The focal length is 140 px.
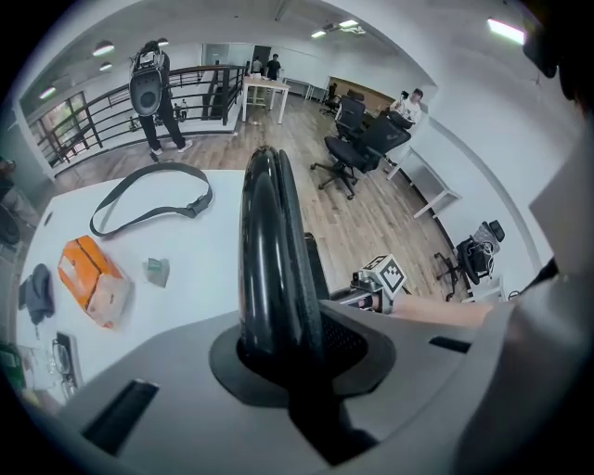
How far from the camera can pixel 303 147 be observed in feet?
6.617

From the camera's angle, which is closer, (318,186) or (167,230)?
(167,230)

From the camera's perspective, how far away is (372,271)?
26.1 cm

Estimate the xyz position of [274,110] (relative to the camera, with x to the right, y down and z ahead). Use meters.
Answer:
(-0.559, -3.096, 2.811)

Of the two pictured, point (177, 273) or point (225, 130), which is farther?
point (225, 130)

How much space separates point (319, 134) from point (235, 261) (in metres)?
3.226

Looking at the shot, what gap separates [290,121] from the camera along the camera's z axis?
2597 mm

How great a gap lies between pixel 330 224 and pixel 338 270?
468 millimetres

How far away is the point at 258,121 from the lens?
223.5 centimetres

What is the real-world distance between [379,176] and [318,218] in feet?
5.989

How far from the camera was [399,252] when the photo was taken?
141.6 cm

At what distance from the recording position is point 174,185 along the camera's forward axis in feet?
0.836

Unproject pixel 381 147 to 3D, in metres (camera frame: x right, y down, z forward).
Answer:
(0.943, -0.964, 1.258)

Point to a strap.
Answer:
(148, 199)

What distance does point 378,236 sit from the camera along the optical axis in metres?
1.454

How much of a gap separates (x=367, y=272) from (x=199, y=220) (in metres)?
0.366

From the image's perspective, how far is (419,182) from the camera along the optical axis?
241.2 cm

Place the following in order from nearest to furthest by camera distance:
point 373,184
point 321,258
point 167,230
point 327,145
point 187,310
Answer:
1. point 187,310
2. point 167,230
3. point 321,258
4. point 327,145
5. point 373,184
